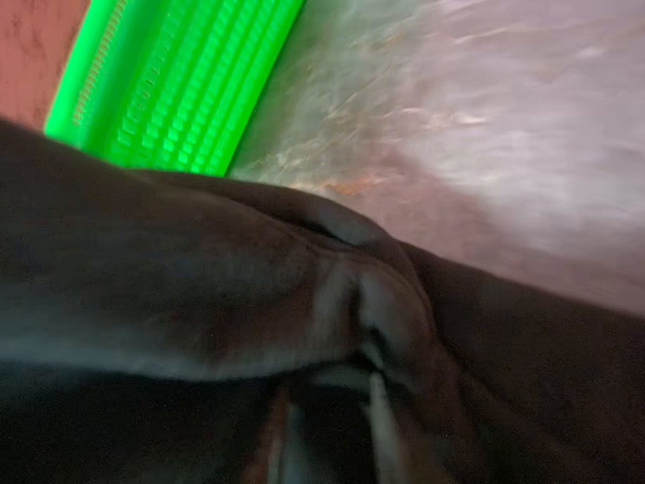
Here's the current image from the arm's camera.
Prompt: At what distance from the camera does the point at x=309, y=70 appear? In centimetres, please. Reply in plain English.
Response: The point at x=309, y=70 has a depth from the camera of 19.4 cm.

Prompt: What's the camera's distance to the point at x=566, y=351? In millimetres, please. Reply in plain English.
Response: The point at x=566, y=351 is at a depth of 86 mm.

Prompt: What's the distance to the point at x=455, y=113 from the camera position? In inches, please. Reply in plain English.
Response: Seen from the camera, the point at x=455, y=113 lies at a depth of 4.9 in.

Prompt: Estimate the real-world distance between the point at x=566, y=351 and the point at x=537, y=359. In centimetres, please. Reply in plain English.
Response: distance from the point at x=566, y=351 to the point at x=537, y=359 is roughly 0.8 cm

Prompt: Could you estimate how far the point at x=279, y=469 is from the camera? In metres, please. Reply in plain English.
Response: Looking through the camera, the point at x=279, y=469 is about 0.080 m away.

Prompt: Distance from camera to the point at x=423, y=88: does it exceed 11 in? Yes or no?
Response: no

